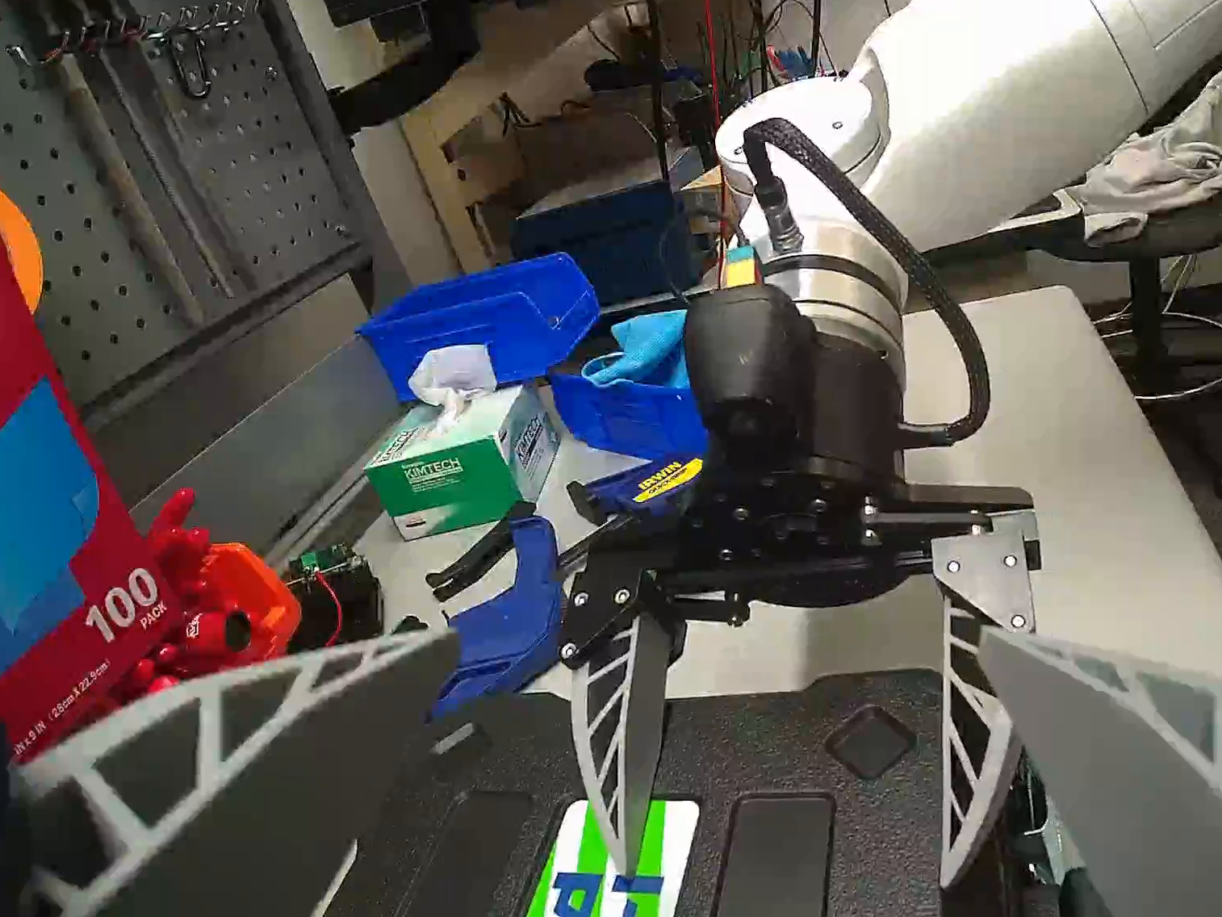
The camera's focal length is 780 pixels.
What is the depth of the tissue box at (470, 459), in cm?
65.1
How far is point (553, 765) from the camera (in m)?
0.25
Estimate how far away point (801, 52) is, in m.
2.04
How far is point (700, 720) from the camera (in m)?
0.25
